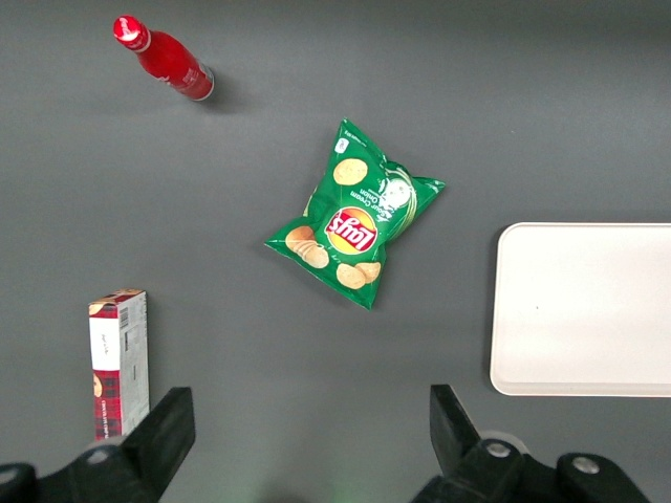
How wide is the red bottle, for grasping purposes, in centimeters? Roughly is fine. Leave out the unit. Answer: 5
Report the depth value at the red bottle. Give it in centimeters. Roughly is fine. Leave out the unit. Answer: 45
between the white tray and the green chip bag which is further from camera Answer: white tray
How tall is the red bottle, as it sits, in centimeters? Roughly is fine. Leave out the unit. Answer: 17
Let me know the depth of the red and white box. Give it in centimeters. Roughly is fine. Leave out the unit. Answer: 55
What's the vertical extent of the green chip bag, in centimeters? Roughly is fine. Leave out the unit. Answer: 8
